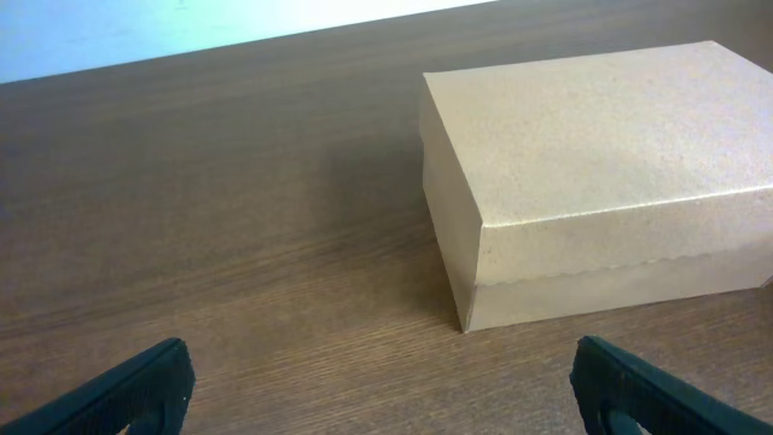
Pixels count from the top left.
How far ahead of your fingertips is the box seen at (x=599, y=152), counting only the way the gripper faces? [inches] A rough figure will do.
Roughly 4 inches ahead of the tips.

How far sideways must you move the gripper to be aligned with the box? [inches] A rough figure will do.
4 inches to the right, roughly.

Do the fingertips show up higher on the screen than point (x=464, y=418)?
Yes.

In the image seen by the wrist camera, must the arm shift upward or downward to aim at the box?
Nudge it up.

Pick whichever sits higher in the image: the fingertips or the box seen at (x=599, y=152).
The box seen at (x=599, y=152) is higher in the image.

